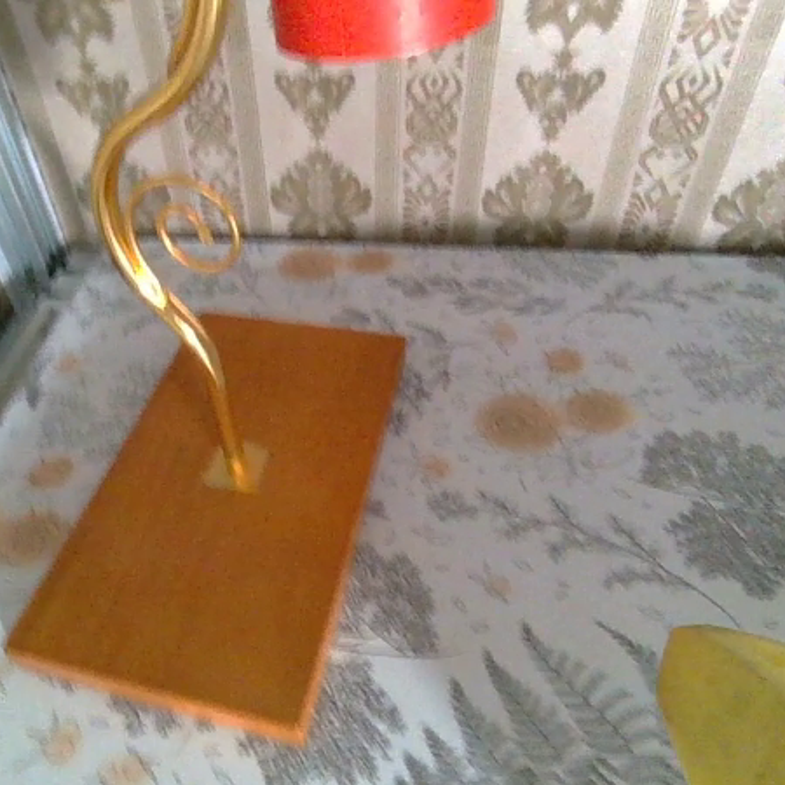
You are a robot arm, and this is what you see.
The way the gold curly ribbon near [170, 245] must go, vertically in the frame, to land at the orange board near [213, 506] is down.
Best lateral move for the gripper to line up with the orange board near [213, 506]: left.
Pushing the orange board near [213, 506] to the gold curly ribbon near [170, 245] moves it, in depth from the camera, farther
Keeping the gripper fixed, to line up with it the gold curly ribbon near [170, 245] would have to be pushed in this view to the right.
